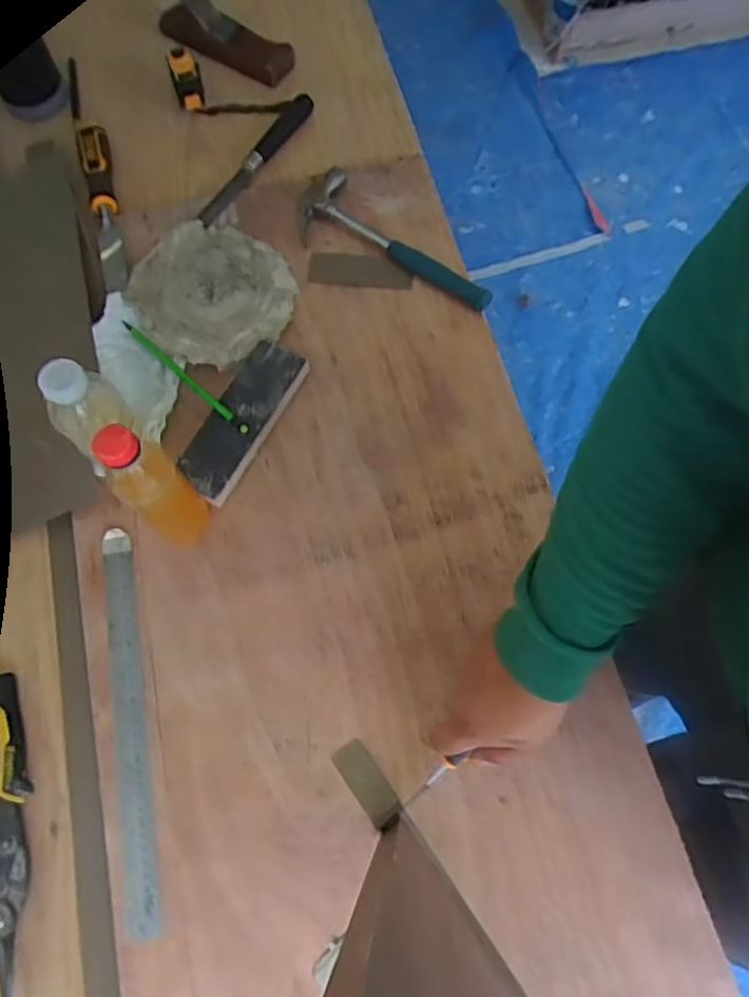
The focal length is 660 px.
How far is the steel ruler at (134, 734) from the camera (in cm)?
57.9
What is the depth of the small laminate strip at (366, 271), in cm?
75.9
